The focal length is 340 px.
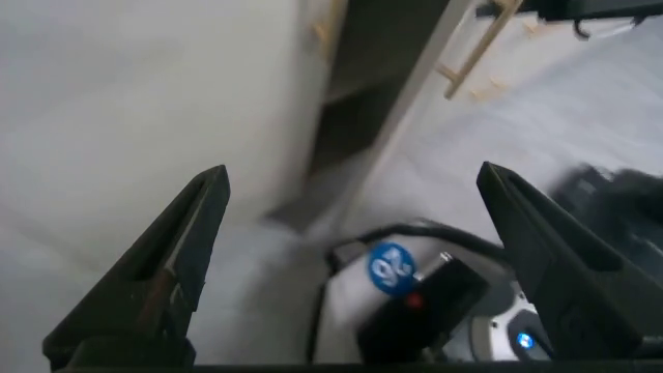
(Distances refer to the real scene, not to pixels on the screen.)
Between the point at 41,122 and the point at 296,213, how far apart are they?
61.7cm

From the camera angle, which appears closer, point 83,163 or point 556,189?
point 83,163

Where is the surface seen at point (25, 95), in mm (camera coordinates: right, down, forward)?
(-230, -71, 248)

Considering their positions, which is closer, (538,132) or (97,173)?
(97,173)

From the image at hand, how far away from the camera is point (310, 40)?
379 mm

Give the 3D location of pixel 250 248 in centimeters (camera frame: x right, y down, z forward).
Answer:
(-19.5, 13.7, 80.3)

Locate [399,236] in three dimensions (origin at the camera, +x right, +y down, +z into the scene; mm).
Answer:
(133, 90, 662)

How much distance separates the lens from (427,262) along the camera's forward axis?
0.655 m

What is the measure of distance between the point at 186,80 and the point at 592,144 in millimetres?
1276

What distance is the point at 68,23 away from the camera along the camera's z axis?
0.738 ft

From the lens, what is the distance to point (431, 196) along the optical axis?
952mm

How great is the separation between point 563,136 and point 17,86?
4.300ft

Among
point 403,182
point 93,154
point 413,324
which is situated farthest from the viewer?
point 403,182

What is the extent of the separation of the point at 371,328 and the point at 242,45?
0.503 metres

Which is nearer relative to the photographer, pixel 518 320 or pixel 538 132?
pixel 518 320

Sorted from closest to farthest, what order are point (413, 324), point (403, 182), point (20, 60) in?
point (20, 60)
point (413, 324)
point (403, 182)

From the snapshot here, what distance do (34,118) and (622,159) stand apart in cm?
148.2

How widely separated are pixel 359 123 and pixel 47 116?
486mm

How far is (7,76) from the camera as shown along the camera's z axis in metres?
0.230

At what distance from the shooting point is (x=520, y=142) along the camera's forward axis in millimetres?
1052

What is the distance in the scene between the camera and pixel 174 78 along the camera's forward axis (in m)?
0.314

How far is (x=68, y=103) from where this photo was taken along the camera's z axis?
0.891 ft

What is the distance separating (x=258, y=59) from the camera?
35.6 centimetres
